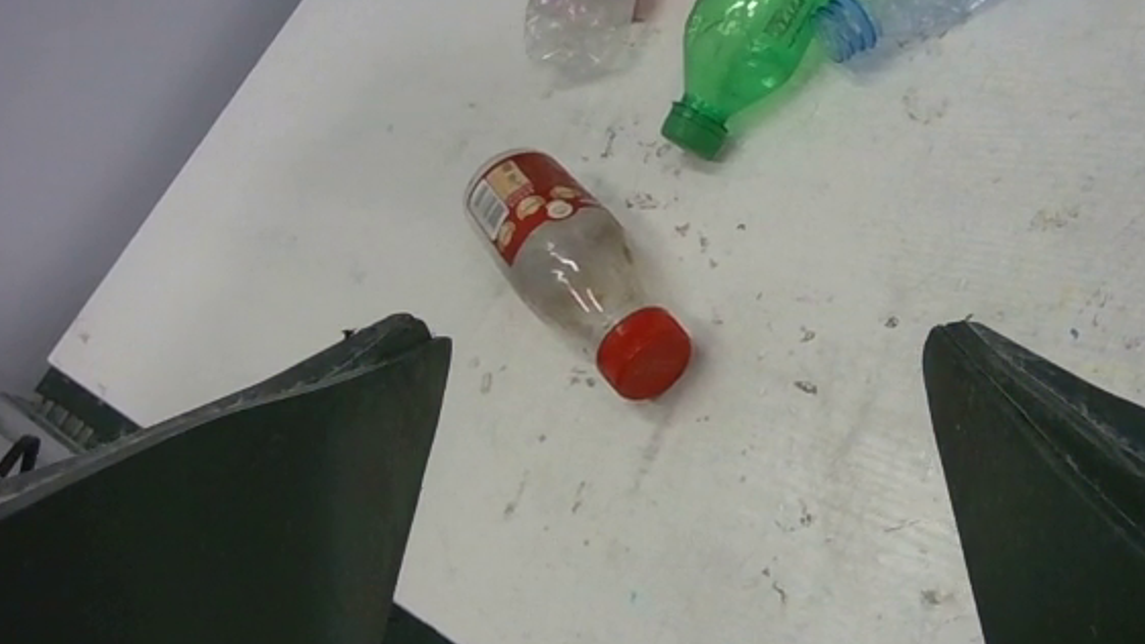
[request] Which item is narrower across in real life, the red-labelled bottle near x=551, y=231 or the red cap near x=642, y=349?
(a) the red-labelled bottle
(b) the red cap
[reply] (b) the red cap
[request] the move from the red cap near x=642, y=349 to the red-labelled bottle near x=551, y=231 in camera left/right, up/down, forward/back?
(a) right: 4.5 centimetres, then down: 4.9 centimetres, then forward: 3.8 centimetres
(b) right: 4.5 centimetres, then up: 4.9 centimetres, then forward: 3.8 centimetres
(c) left: 4.5 centimetres, then up: 4.9 centimetres, then forward: 3.8 centimetres
(d) left: 4.5 centimetres, then down: 4.9 centimetres, then forward: 3.8 centimetres
[reply] (c) left: 4.5 centimetres, then up: 4.9 centimetres, then forward: 3.8 centimetres
